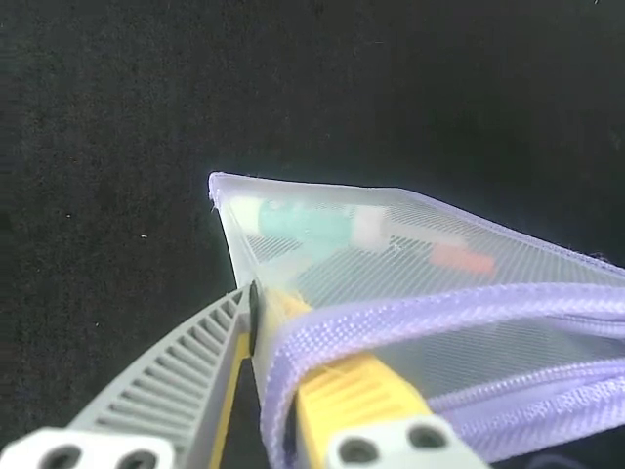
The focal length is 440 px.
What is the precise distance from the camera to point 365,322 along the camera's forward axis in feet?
0.332

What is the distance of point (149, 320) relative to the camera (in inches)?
10.87

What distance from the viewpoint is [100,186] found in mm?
278

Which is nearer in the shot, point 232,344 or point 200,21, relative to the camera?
point 232,344

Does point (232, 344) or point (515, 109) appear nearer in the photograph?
point (232, 344)

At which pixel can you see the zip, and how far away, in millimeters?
[439, 317], 107 millimeters

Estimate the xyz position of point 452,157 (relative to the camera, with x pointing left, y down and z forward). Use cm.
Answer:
(-10.6, -5.0, 31.2)

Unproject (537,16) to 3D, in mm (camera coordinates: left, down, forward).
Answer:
(-175, -157, 329)

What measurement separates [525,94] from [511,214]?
89 millimetres

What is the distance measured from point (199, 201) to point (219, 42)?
10.7cm

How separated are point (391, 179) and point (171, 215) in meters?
0.148

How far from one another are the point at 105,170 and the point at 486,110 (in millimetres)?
262

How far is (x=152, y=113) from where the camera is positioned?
0.286 m

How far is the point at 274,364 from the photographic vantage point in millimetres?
99

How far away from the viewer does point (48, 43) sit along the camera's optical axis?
11.02 inches

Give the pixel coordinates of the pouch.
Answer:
(420, 265)

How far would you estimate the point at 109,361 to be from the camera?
271 millimetres

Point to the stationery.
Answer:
(312,223)

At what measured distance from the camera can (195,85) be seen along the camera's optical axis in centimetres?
29.1
